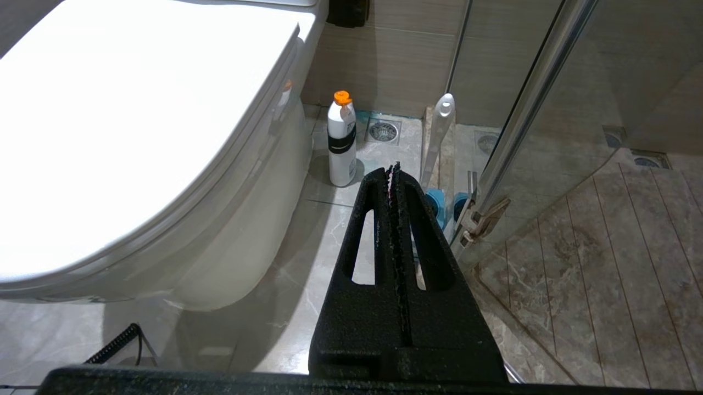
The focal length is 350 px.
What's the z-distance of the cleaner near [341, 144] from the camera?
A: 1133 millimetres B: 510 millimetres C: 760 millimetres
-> C
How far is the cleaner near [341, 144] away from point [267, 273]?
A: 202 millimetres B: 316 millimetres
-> B
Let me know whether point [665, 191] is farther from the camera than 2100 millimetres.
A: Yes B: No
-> B
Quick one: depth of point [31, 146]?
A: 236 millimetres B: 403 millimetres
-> B
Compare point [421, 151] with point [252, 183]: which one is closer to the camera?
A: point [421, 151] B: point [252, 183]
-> B
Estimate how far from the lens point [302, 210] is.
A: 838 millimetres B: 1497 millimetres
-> A
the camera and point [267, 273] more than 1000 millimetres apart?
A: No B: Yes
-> A
